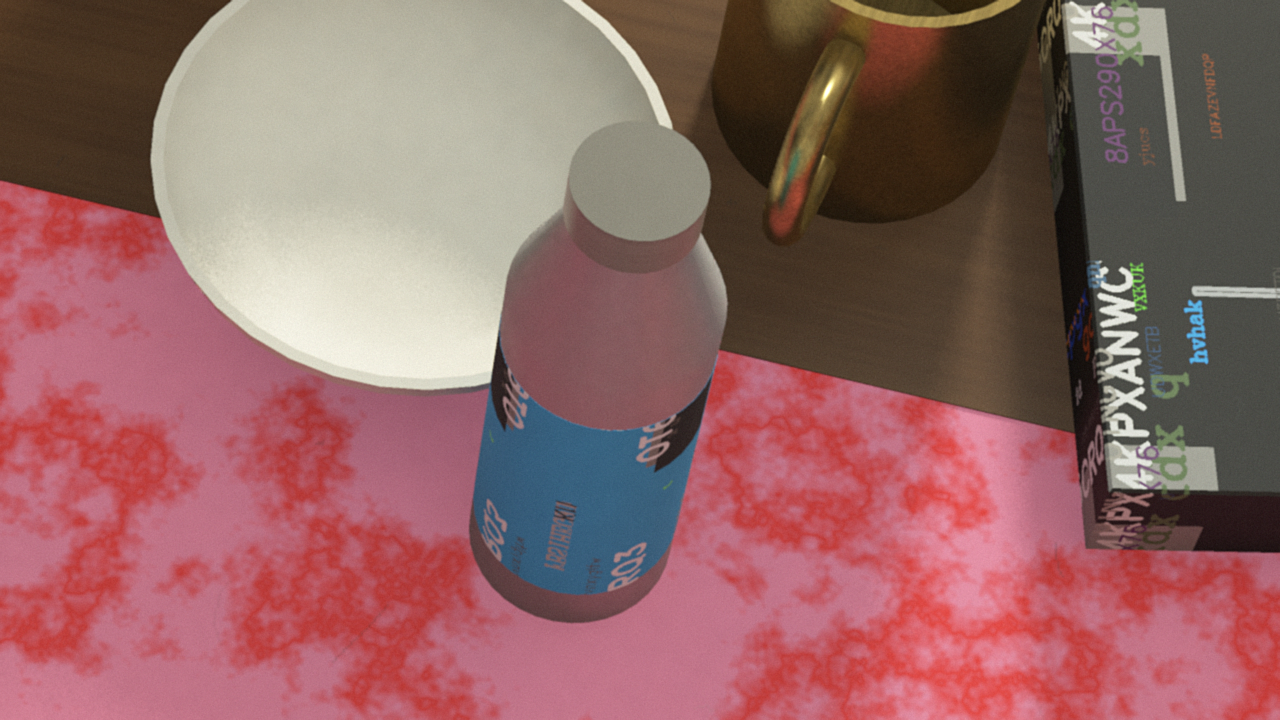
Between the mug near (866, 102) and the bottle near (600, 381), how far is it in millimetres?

That's roughly 148 mm.

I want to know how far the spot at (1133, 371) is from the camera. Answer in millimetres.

Roughly 1060 mm.

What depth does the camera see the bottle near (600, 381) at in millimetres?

Roughly 948 mm.

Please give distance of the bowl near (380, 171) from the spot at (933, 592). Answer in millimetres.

It's about 175 mm.

